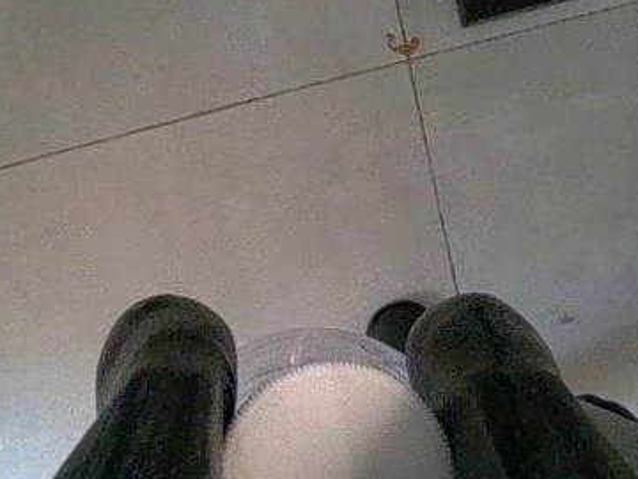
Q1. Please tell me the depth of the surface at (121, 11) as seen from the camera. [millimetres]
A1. 656 mm.

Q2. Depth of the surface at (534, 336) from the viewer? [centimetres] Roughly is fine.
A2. 9 cm.

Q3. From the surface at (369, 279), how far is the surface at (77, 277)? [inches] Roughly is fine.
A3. 11 in.

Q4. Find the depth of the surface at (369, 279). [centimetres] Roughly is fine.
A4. 63 cm.

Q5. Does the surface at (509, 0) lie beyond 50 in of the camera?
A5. No.

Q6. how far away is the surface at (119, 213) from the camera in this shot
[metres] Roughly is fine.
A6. 0.66 m.

